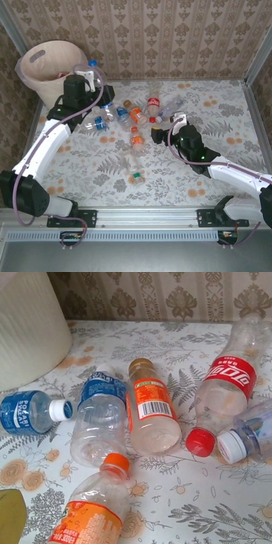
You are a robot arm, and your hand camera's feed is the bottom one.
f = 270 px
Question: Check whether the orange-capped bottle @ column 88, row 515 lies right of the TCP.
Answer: No

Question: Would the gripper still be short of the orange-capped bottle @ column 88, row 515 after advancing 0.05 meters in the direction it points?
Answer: Yes

